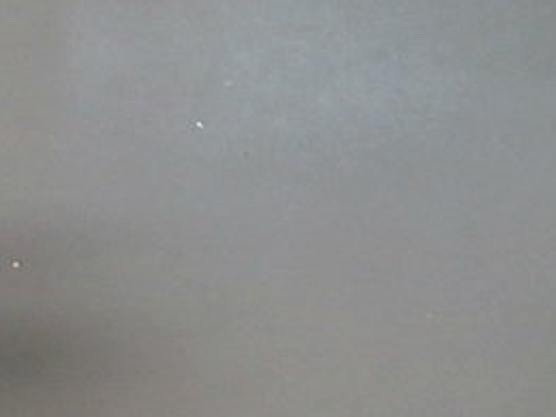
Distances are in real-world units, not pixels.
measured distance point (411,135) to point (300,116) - 8.2 centimeters
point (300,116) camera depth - 61.8 centimeters
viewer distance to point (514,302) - 65.1 centimeters
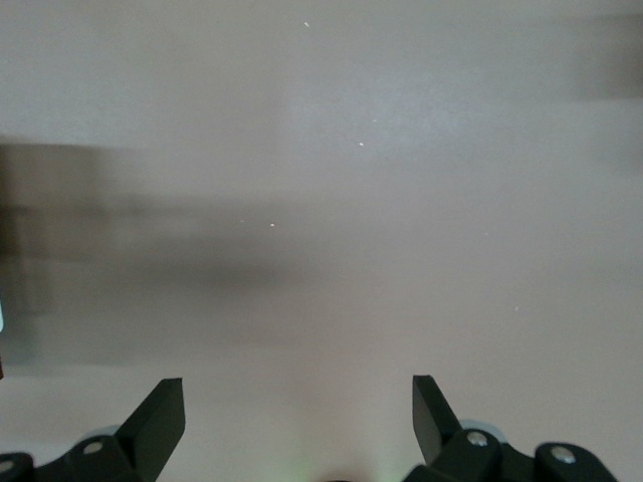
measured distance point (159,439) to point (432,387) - 9.5 centimeters
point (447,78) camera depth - 51.9 centimeters
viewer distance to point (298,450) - 65.1 centimeters
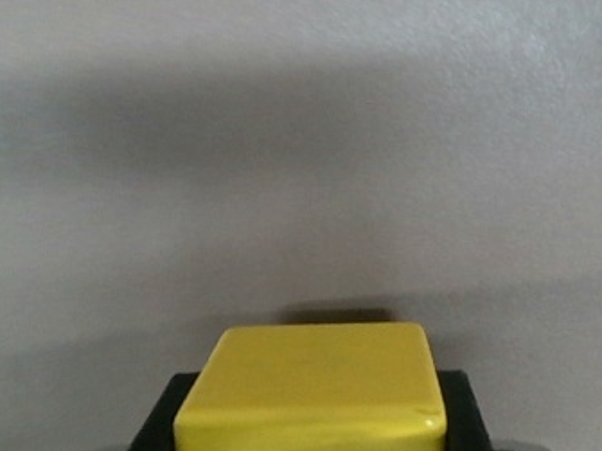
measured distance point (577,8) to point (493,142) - 4.0 centimeters
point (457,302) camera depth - 18.4 centimeters
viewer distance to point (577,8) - 16.6 centimeters
